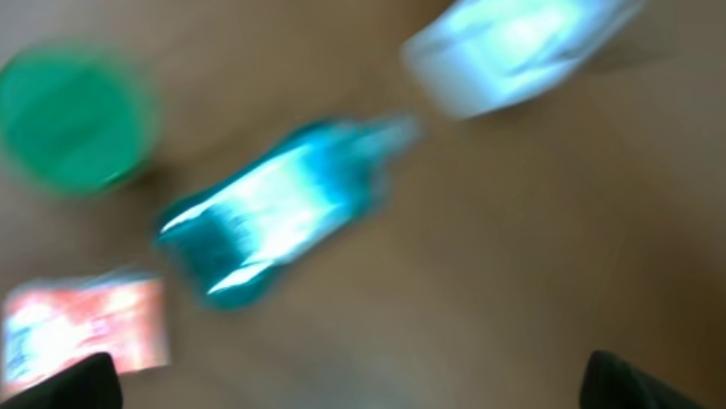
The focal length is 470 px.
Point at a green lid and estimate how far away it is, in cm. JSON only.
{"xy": [64, 108], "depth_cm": 20.8}
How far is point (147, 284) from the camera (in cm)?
27.2
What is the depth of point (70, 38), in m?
0.281
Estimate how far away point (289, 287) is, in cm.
34.0
